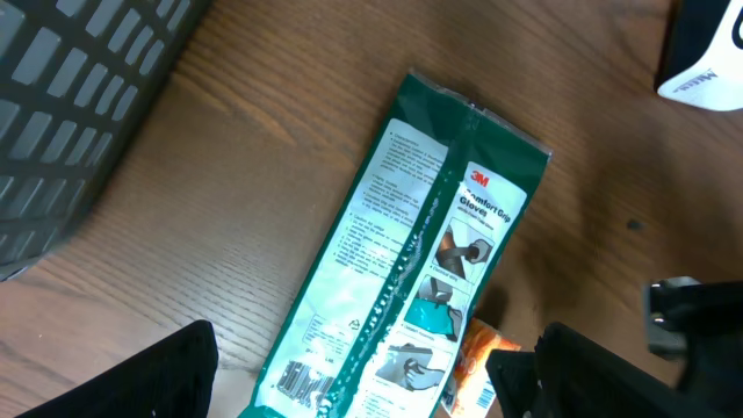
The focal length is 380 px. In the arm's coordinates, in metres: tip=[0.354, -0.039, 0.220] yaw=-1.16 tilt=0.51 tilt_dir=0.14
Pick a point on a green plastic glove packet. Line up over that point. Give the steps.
Green plastic glove packet: pixel (360, 364)
Spot straight below the gripper: (335, 262)
Error right in the image ≈ 0.020 m
Error up in the image ≈ -0.075 m
Image right, in the arm's axes = (cos(yaw), sin(yaw)) = (cos(-1.16), sin(-1.16)) = (0.399, -0.917)
Image up, in the arm's axes = (-sin(yaw), cos(yaw)) = (0.917, 0.399)
Move = error right × image right + error up × image up = 0.020 × (0.399, -0.917) + (-0.075) × (0.917, 0.399) = (-0.061, -0.048) m
Goal = tip + move = (0.354, -0.039) + (-0.061, -0.048) = (0.293, -0.087) m
Distance to move = √((-0.061)² + (-0.048)²) = 0.078 m
Already lined up (within 0.02 m)? 0.078 ≥ 0.02, so no
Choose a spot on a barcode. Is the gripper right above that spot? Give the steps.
Barcode: pixel (305, 383)
Spot straight below the gripper: (335, 262)
Error right in the image ≈ -0.021 m
Error up in the image ≈ -0.090 m
Image right, in the arm's axes = (cos(yaw), sin(yaw)) = (cos(-1.16), sin(-1.16)) = (0.399, -0.917)
Image up, in the arm's axes = (-sin(yaw), cos(yaw)) = (0.917, 0.399)
Move = error right × image right + error up × image up = -0.021 × (0.399, -0.917) + (-0.090) × (0.917, 0.399) = (-0.091, -0.017) m
Goal = tip + move = (0.354, -0.039) + (-0.091, -0.017) = (0.263, -0.056) m
Distance to move = √((-0.091)² + (-0.017)²) = 0.093 m
Lined up (within 0.02 m)? 0.093 ≥ 0.02, so no
